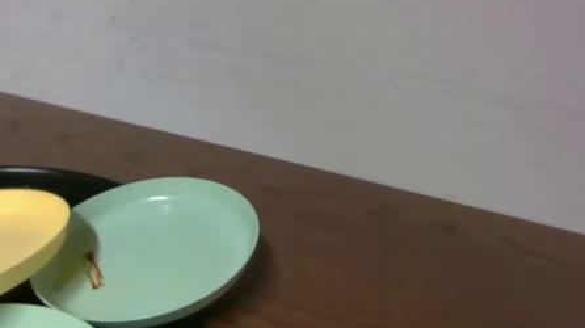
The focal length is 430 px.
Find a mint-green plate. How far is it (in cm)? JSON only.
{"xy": [163, 231], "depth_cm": 38.9}
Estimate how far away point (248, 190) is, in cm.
52.0
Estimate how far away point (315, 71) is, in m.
0.56
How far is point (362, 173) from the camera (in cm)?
60.2
